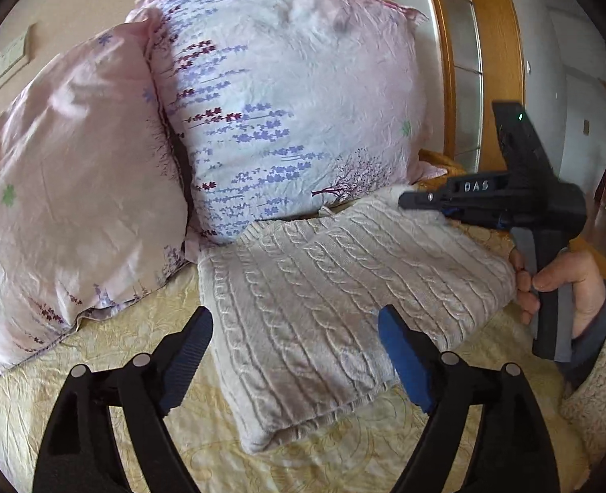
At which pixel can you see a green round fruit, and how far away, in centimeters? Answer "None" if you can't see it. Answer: None
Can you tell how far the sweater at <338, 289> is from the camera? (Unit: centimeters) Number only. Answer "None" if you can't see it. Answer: 18.0
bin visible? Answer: No
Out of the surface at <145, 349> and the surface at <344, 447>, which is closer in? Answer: surface at <344, 447>
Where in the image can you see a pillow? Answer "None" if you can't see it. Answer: <281, 104>
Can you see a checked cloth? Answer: No
